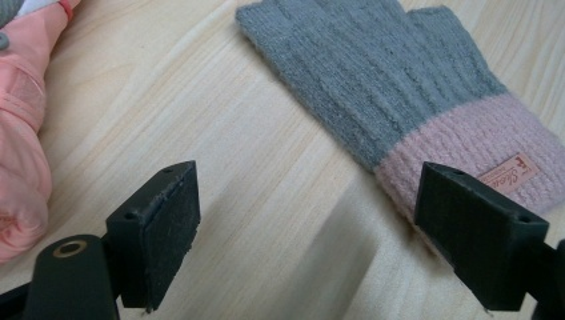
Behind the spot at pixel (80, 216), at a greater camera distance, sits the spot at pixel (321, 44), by 3.1 centimetres.
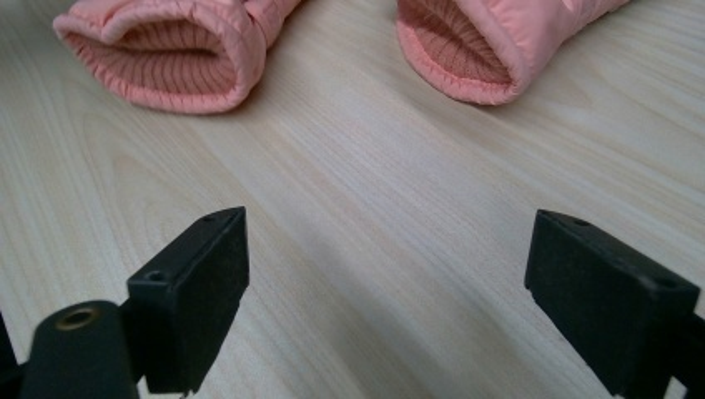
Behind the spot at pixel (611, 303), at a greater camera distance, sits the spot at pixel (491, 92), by 8.5 centimetres.
